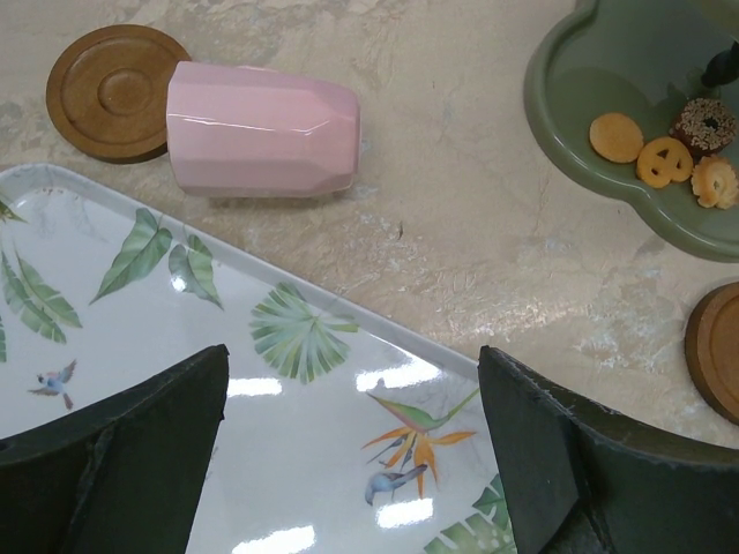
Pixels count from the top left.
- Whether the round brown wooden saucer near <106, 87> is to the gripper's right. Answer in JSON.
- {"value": false}
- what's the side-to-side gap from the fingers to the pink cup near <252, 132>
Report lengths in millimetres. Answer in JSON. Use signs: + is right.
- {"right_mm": -63}
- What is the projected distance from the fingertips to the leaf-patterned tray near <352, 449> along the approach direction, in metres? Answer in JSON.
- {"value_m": 0.034}
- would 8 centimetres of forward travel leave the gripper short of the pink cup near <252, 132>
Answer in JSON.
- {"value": true}
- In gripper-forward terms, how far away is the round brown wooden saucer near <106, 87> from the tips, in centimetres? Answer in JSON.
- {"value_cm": 25.1}
